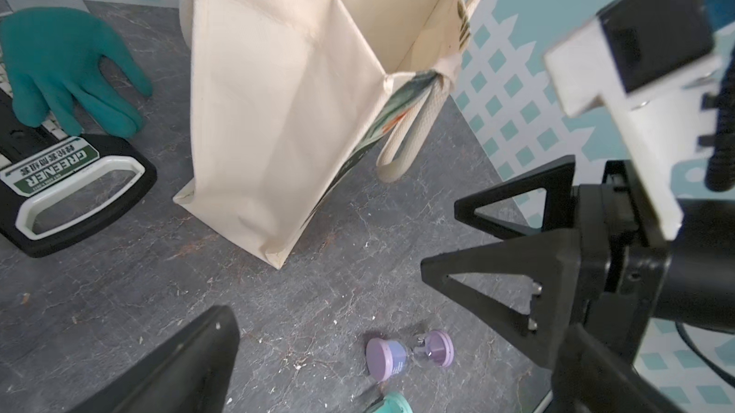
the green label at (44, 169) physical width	31 mm
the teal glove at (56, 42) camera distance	289 mm
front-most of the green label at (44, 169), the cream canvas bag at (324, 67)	the cream canvas bag
